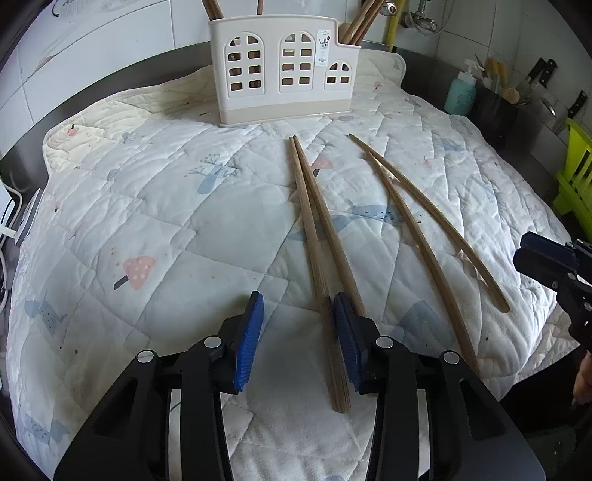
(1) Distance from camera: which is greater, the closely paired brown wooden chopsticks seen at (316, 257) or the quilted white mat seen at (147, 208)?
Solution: The quilted white mat is further.
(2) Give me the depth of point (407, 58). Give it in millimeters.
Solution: 379 mm or so.
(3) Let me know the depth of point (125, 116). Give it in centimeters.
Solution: Approximately 26.4 cm.
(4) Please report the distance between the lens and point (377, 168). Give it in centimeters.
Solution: Roughly 20.1 cm from the viewpoint.
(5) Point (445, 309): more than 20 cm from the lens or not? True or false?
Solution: false
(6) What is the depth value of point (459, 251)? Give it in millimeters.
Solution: Estimated at 148 mm.
